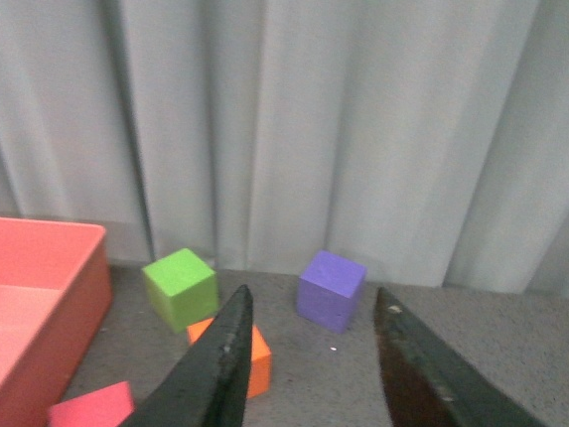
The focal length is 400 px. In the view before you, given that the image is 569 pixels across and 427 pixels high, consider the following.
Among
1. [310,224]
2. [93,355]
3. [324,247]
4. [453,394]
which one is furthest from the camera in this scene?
[324,247]

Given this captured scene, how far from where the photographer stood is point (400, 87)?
408mm

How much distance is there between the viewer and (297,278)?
0.546 meters

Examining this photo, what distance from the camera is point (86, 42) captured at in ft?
1.298

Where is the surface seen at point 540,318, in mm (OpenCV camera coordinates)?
(336, 138, 521)

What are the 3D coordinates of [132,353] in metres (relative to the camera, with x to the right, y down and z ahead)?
(-0.166, 0.152, 0.421)

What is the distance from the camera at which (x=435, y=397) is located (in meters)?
0.069

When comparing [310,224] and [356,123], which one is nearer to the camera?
[356,123]

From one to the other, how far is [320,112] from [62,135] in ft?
0.973

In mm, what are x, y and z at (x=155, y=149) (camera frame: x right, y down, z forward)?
(-142, -70, 435)

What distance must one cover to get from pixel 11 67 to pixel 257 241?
335 millimetres

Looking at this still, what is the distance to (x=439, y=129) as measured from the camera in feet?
1.372

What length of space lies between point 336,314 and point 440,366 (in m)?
0.391

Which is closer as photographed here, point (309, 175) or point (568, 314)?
point (309, 175)

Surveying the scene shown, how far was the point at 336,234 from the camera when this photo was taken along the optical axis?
519 mm

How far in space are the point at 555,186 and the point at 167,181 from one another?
1.435 ft

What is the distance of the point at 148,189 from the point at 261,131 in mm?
154

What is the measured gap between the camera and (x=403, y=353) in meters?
0.080

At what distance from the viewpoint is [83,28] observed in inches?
15.31

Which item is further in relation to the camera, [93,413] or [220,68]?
[220,68]

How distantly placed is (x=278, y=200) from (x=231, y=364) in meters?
0.400

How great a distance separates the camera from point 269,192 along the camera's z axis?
463mm

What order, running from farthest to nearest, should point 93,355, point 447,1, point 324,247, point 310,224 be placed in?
point 324,247
point 310,224
point 93,355
point 447,1
